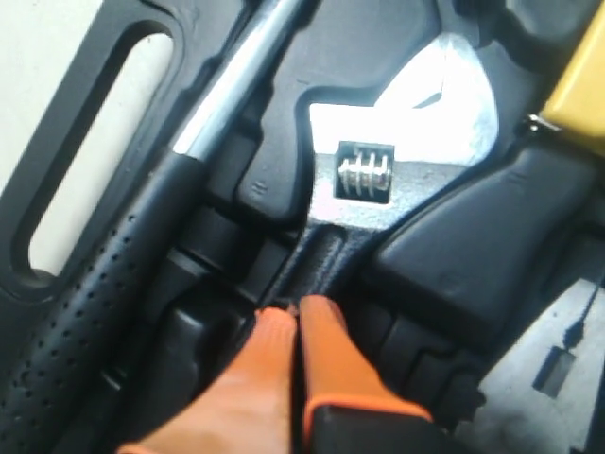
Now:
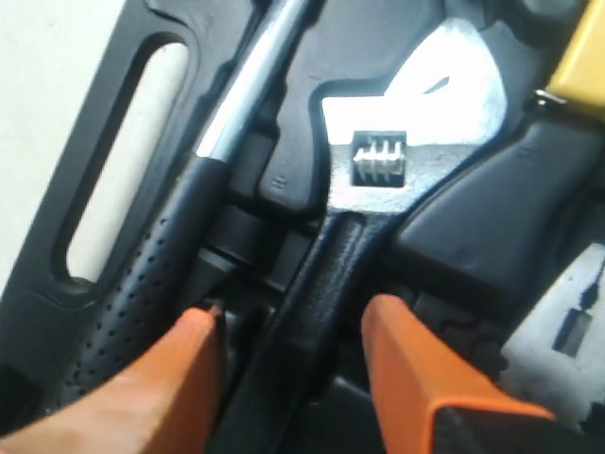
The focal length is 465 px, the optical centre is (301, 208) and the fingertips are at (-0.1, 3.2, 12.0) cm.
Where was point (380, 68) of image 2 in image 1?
[371, 78]
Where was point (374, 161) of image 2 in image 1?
[359, 173]
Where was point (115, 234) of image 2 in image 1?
[82, 227]
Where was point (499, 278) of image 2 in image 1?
[482, 307]
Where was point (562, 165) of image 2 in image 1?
[553, 194]
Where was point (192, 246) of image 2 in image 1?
[161, 247]
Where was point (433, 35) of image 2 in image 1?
[427, 49]
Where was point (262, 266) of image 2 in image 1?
[235, 274]
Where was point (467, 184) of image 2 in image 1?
[454, 206]
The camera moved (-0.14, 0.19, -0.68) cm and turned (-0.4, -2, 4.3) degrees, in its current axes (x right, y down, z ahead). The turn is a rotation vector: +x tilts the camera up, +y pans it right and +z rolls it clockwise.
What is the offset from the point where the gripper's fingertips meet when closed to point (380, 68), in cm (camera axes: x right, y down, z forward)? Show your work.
Match in image 1: (371, 78)
Lens distortion: small
Without the rotation = (371, 78) rotated by (0.4, 2, -4.3) degrees = (378, 68)
Disparity in x = 378 − 380 = -2 px, too small to triangulate
Estimated depth ≈ 13.8 cm
Right of the camera = (x − centre x) × depth ÷ focal length = (380 − 301) × 13.8 ÷ 465 = 2.3 cm
Down from the camera = (y − centre y) × depth ÷ focal length = (68 − 208) × 13.8 ÷ 465 = -4.2 cm
From the fingertips = (right, down, depth) − fingertips = (2.3, -4.2, 13.8) − (-0.1, 3.2, 12.0) = (2.4, -7.4, 1.8) cm
Between the fingers? no
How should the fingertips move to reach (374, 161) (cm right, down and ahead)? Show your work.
Match in image 1: (359, 173)
Lens distortion: small
Without the rotation = (359, 173) rotated by (0.4, 2, -4.3) degrees = (373, 165)
Disparity in y = 165 − 161 = 4 px, too small to triangulate
Estimated depth ≈ 13.5 cm
Right of the camera = (x − centre x) × depth ÷ focal length = (374 − 301) × 13.5 ÷ 465 = 2.1 cm
Down from the camera = (y − centre y) × depth ÷ focal length = (161 − 208) × 13.5 ÷ 465 = -1.4 cm
From the fingertips = (right, down, depth) − fingertips = (2.1, -1.4, 13.5) − (-0.1, 3.2, 12.0) = (2.2, -4.6, 1.5) cm
Between the fingers? no
